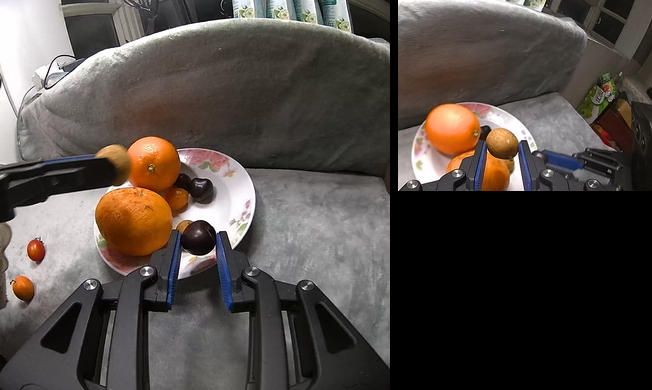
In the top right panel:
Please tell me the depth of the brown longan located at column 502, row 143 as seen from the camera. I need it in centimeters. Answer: ~11.2 centimeters
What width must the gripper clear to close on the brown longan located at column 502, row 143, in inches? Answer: ~1.0 inches
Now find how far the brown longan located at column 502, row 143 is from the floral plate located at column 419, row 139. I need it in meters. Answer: ~0.134 meters
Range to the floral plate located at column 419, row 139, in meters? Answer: ~0.180 meters
